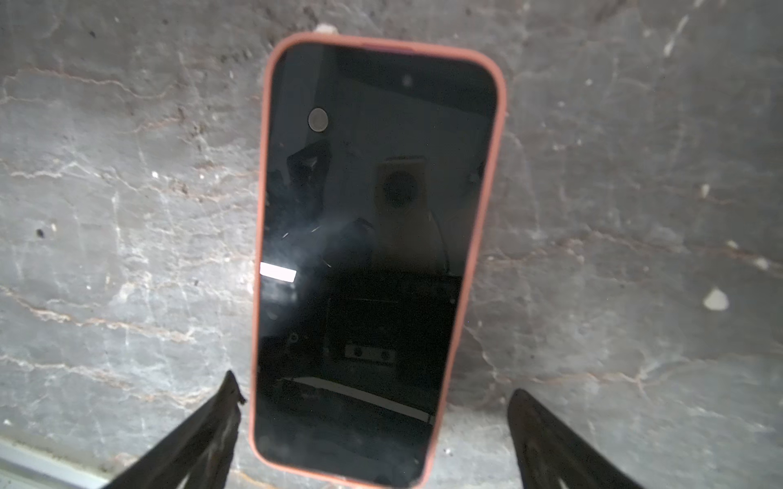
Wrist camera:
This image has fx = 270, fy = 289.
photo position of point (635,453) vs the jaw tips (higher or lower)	lower
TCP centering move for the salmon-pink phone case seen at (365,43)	left by 0.00 m, up by 0.10 m
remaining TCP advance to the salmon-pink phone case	0.05 m
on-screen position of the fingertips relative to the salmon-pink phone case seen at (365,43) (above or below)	below
